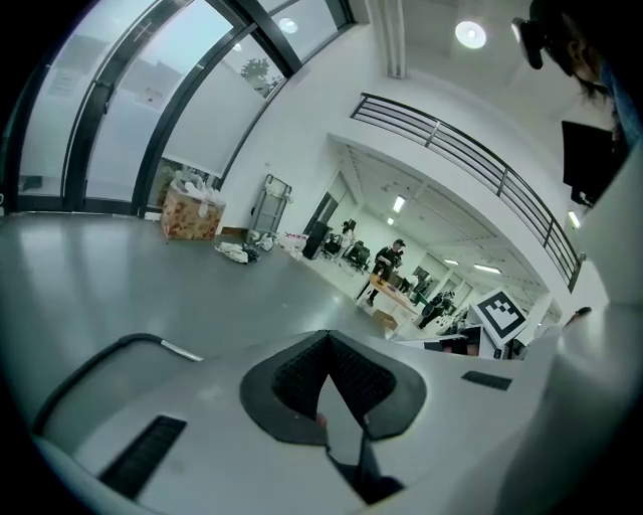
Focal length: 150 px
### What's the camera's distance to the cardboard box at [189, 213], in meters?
1.21 meters.

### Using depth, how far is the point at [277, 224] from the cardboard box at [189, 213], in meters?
1.55 meters.

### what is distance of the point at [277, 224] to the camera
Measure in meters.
2.67 meters.

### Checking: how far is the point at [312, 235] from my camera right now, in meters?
4.07 meters.

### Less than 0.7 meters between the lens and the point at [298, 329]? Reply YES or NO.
NO.

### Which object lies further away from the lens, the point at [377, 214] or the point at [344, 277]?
The point at [377, 214].

